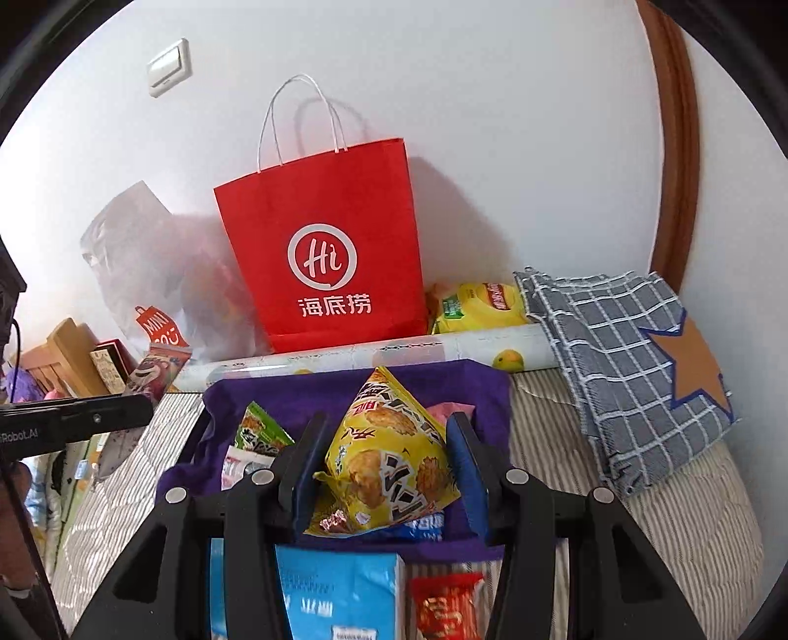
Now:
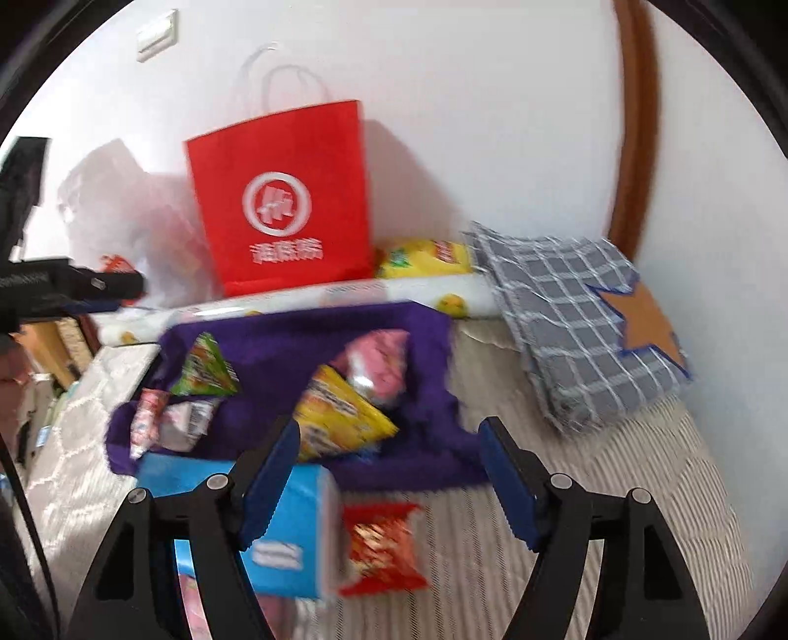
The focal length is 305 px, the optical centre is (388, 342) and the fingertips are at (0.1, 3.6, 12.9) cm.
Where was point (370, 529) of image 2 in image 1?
[436, 602]
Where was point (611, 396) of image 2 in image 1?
[661, 450]
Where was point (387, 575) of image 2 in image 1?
out of view
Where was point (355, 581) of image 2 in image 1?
out of view
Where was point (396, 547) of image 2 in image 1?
[459, 617]
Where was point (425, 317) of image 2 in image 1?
[482, 375]
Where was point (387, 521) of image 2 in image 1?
[452, 593]
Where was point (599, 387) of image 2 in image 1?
[651, 444]
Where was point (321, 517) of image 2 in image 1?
[397, 603]
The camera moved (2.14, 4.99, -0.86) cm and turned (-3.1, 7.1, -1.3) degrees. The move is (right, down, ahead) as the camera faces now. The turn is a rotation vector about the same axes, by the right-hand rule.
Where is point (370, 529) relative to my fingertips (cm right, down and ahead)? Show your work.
Match in image 1: (436, 602)
Lens distortion: too large to triangulate
Estimated depth: about 17.3 cm
Right of the camera: about -1.2 cm
Down from the camera: about 12.4 cm
From the fingertips = (right, down, depth) - fingertips = (-1.2, 12.4, 17.3) - (0.1, 3.6, 12.9) = (-1.3, 8.8, 4.4) cm
Between the fingers? no
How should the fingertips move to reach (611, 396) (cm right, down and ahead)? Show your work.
Match in image 1: (661, 450)
Lens distortion: too large to triangulate
Estimated depth: about 23.5 cm
Right of the camera: about 21.8 cm
Down from the camera: about 5.3 cm
From the fingertips = (right, down, depth) - fingertips = (21.8, 5.3, 23.5) - (0.1, 3.6, 12.9) = (21.7, 1.7, 10.6) cm
Between the fingers? no
